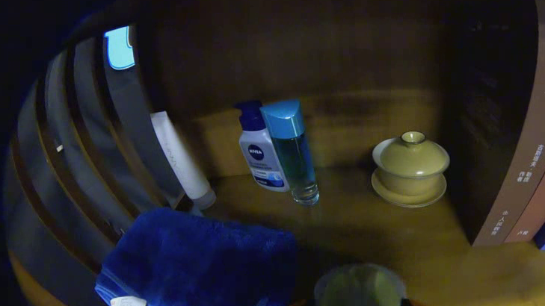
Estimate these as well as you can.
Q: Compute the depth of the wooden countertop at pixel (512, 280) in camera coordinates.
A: 10.3 cm
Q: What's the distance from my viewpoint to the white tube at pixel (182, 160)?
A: 30.2 cm
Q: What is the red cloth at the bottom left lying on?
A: The cloth is blue, not red; it's on the wooden surface.
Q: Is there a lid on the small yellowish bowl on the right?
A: Yes, it has a lid.
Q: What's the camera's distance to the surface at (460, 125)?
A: 20.8 cm
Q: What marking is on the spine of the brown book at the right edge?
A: Small, light-coloured writing.
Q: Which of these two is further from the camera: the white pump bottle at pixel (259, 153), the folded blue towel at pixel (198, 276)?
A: the white pump bottle
